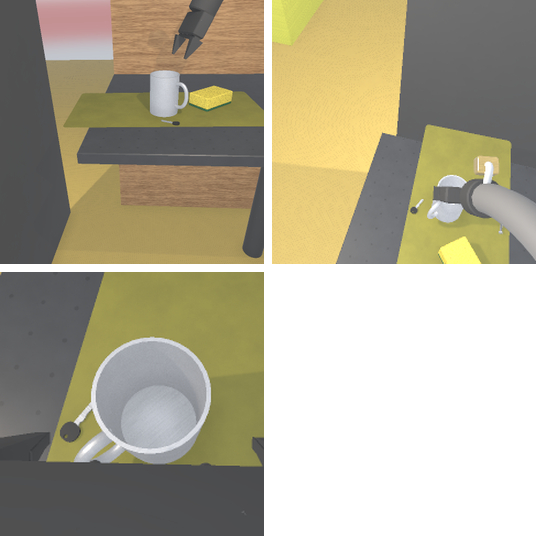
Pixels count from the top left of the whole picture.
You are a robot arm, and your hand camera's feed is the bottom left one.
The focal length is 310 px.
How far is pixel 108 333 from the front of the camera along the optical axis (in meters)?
0.347

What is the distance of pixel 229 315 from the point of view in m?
0.333

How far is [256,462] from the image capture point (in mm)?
295

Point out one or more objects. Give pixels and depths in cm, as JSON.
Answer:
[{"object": "key", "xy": [74, 427], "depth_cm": 32.3}, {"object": "mug", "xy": [148, 401], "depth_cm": 31.9}]

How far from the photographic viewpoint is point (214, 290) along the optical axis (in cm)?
34.2

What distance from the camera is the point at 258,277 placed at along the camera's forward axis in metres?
0.339

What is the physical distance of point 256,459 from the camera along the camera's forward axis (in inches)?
11.64
